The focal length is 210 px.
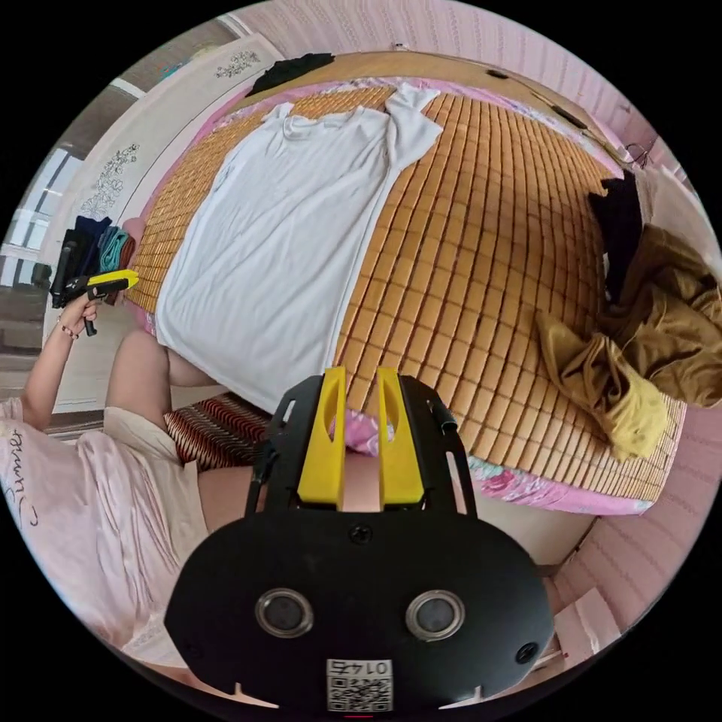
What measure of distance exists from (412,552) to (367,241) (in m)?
0.326

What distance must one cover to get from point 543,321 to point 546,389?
94 mm

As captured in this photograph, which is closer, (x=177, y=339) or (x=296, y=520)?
(x=296, y=520)

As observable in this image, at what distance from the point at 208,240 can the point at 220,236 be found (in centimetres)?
4.5

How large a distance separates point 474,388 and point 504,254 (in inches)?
7.83

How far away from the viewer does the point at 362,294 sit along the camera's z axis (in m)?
0.276

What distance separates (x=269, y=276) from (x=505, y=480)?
0.484 meters

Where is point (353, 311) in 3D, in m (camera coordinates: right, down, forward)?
(-0.011, -0.076, 0.278)

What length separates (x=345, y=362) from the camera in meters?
0.279

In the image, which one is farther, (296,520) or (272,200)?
(272,200)

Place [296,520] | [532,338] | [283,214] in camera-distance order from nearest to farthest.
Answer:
[296,520], [532,338], [283,214]

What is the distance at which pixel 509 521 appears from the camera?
71.9 centimetres

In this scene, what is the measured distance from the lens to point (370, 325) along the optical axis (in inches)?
10.73

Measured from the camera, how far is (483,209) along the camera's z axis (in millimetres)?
242

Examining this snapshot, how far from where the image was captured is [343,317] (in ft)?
0.916

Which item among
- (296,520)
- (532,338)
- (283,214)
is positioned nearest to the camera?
(296,520)

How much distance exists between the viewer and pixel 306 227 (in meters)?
0.299

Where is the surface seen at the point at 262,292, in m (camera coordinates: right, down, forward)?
(-0.164, -0.124, 0.310)

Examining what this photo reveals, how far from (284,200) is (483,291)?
385mm

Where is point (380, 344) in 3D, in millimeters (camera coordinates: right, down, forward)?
(24, -30, 269)

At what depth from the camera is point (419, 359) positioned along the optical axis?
0.258 metres

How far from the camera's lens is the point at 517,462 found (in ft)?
0.752

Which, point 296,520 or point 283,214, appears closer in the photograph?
point 296,520
